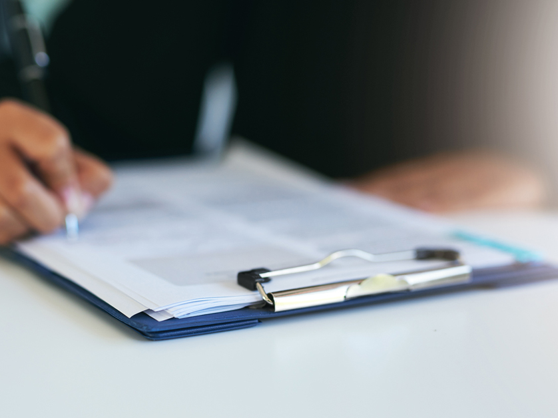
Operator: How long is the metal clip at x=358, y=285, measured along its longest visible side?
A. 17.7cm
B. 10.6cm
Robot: B
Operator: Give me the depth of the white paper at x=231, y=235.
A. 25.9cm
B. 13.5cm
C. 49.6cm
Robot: C
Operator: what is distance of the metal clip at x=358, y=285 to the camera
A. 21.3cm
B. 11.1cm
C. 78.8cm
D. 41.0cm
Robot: D
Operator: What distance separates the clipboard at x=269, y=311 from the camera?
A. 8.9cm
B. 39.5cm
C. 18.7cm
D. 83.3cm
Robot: B
